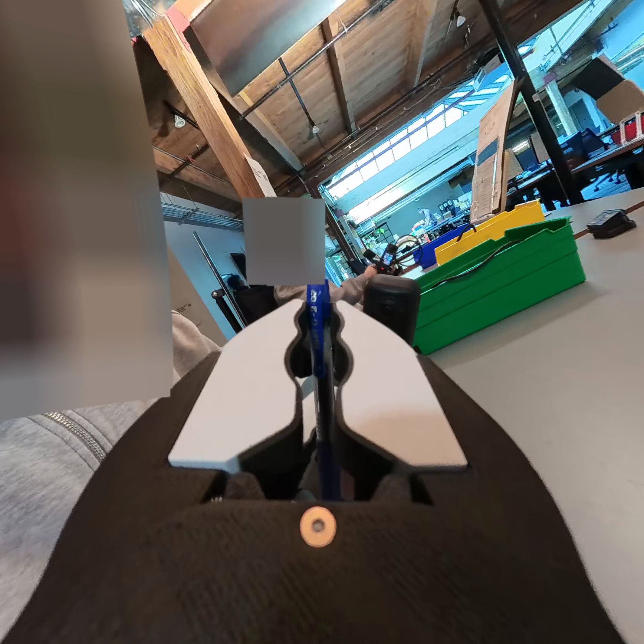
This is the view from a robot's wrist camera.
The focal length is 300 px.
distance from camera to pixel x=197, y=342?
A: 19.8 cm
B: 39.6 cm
B: 39.6 cm
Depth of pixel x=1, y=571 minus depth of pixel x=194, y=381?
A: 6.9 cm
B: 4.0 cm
A: 6.9 cm
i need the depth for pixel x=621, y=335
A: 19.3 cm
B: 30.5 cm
B: 30.5 cm
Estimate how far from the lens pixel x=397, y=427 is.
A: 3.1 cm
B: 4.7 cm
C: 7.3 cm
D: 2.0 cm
C: 7.3 cm
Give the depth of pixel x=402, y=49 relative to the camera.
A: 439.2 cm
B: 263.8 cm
A: 439.2 cm
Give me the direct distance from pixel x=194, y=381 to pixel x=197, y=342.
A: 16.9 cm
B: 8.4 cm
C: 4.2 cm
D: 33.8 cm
D: 33.8 cm
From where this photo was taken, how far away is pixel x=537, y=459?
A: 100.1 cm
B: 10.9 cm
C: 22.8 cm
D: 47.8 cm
C: 22.8 cm
